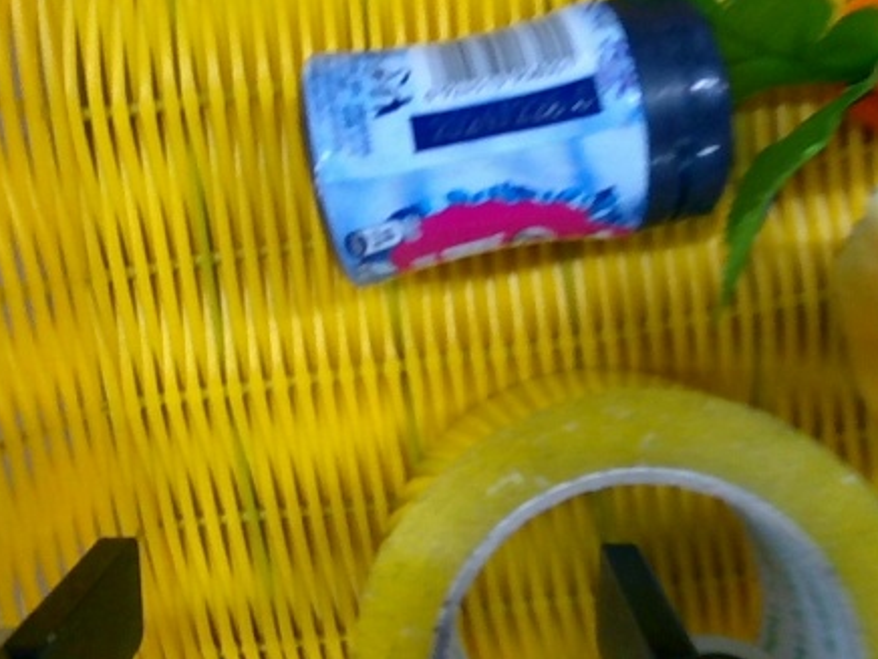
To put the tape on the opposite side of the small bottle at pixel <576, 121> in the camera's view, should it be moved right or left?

left

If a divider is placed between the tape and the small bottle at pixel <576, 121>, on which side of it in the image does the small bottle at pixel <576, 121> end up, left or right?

left

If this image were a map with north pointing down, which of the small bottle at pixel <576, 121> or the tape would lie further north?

the tape

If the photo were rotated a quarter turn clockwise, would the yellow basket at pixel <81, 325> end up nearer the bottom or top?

top

